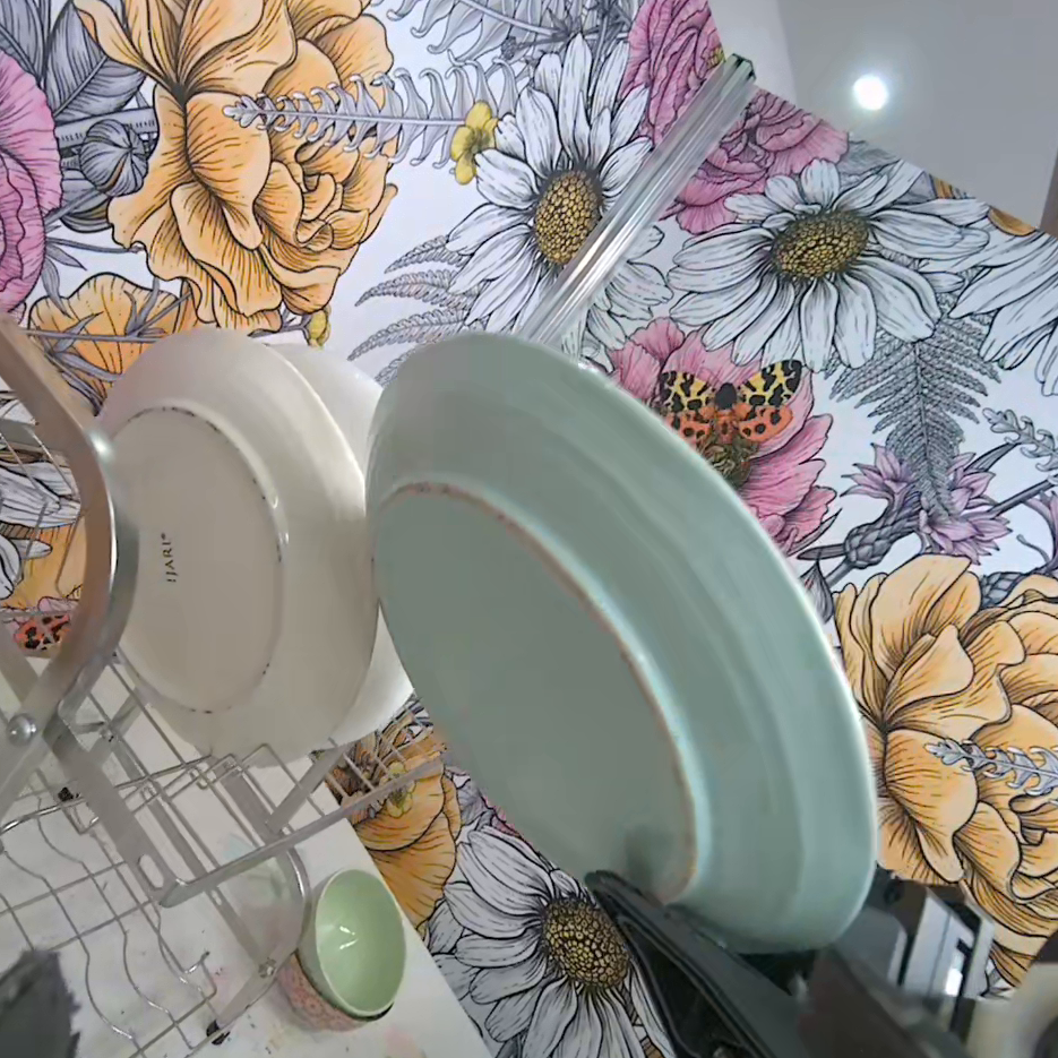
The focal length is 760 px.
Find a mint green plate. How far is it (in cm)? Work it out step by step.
Pixel: (609, 633)
Edges: (436, 344), (788, 947)
Apparent size = √((788 − 436)² + (947 − 344)²) = 698 px
True size ≈ 18.1 cm
Distance from the camera = focal length × true size ÷ apparent size = 760 × 18.1 ÷ 698 = 19.7 cm
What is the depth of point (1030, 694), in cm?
68.0
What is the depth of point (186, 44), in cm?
55.9
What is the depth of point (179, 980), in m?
0.62
